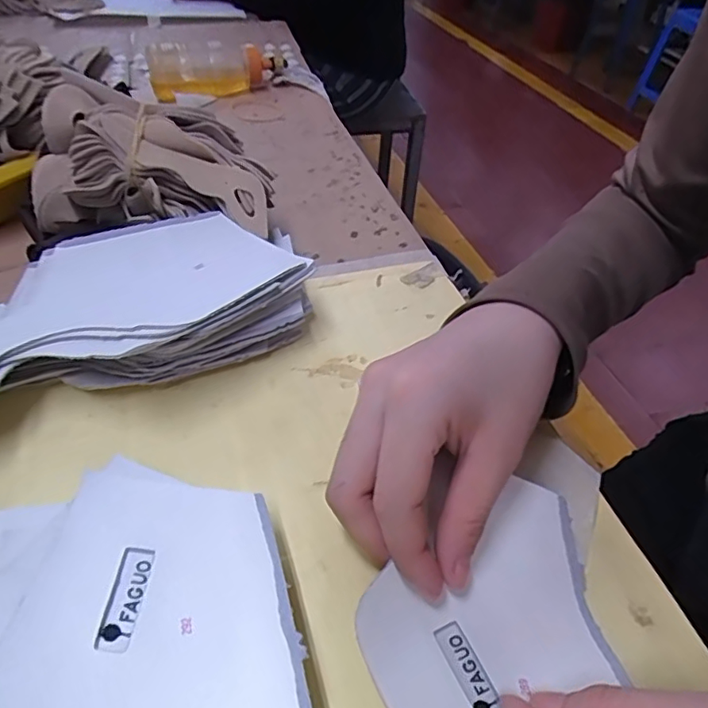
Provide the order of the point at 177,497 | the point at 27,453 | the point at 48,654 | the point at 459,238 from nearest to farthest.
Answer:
the point at 48,654 → the point at 177,497 → the point at 27,453 → the point at 459,238

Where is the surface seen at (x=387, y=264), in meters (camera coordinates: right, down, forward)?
(0.023, -0.061, 0.379)

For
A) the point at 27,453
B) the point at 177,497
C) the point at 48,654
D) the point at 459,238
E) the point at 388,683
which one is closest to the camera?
the point at 48,654

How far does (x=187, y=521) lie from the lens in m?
0.214

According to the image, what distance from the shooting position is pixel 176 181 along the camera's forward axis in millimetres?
326

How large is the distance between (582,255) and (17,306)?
0.290 meters

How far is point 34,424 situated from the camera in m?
0.270

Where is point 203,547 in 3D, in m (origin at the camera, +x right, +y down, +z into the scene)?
(-0.057, 0.073, 0.208)

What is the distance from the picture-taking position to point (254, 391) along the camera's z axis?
0.966 feet

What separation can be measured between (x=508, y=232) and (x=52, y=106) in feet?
6.434

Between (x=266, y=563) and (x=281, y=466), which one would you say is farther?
(x=281, y=466)

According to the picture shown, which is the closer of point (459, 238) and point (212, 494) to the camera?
point (212, 494)

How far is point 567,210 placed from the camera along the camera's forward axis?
2224mm

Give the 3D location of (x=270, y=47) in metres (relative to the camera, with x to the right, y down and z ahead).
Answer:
(-0.125, -0.457, 0.823)

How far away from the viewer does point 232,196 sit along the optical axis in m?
0.324

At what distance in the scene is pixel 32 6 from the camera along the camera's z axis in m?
1.047

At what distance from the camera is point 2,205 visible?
382 millimetres

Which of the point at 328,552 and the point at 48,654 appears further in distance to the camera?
the point at 328,552

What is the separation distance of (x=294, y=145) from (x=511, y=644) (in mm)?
437

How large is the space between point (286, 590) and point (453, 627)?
0.068m

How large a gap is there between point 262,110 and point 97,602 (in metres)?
0.500

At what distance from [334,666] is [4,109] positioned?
394mm

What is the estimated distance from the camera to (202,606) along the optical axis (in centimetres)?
19.3
